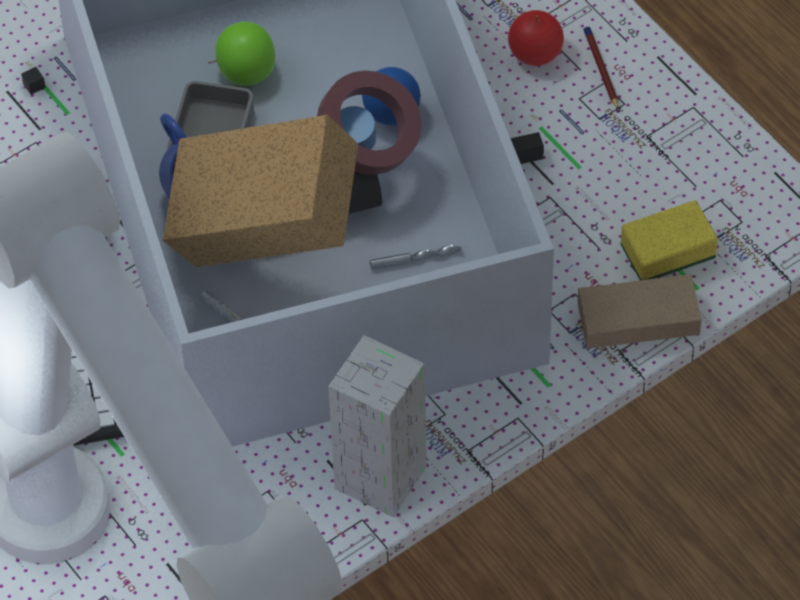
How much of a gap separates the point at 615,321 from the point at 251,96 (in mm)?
509

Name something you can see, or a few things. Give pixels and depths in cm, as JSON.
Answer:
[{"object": "pen", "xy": [601, 66], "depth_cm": 396.2}]

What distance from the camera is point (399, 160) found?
3805mm

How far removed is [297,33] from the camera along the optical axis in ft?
13.134

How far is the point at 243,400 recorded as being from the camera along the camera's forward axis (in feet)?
11.892

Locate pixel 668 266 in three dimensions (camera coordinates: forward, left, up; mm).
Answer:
(3794, -297, 37)

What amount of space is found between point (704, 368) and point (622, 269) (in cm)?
91.0

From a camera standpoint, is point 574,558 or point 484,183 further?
point 574,558

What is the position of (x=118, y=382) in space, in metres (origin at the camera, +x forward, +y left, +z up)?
(2.985, 0.245, -0.072)

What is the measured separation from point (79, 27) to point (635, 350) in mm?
703

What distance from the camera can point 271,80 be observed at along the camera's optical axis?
13.010ft

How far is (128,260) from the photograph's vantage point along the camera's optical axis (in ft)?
12.568

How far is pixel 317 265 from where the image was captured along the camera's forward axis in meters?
3.820

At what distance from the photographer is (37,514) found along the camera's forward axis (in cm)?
358.3

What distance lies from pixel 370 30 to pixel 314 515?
25.76 inches

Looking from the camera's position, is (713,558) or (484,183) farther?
(713,558)

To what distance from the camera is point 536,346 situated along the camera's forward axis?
370.9 cm

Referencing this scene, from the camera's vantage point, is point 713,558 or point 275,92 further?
point 713,558
